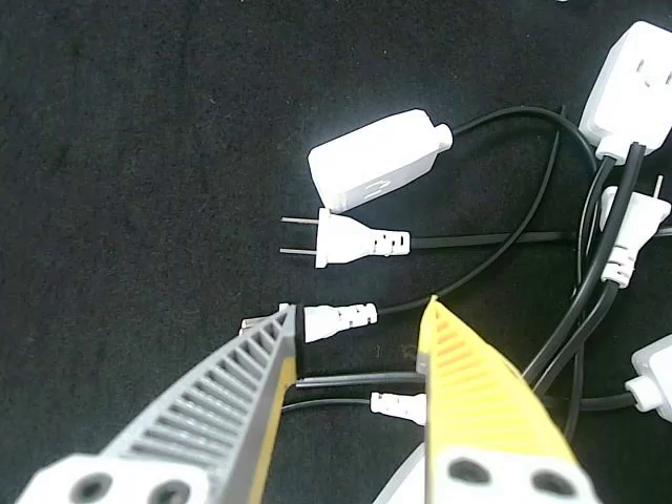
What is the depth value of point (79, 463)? 0.073 m
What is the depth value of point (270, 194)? 0.206 m
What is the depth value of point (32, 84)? 0.221 m
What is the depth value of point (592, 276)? 0.179 m
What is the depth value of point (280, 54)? 0.218 m
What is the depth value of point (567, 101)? 0.208 m
